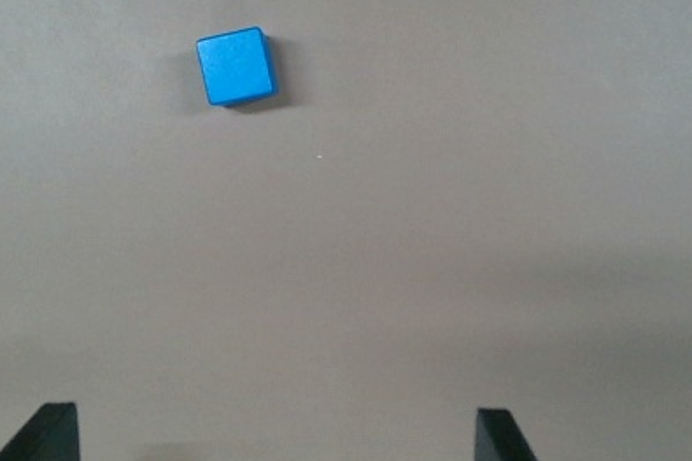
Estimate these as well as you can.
(1) In the robot's view, is the blue block at pixel <237, 62> wider than 75 millimetres?
Solution: no
(2) For horizontal centring in the photo, must the blue block at pixel <237, 62> travel left or right?
Solution: right
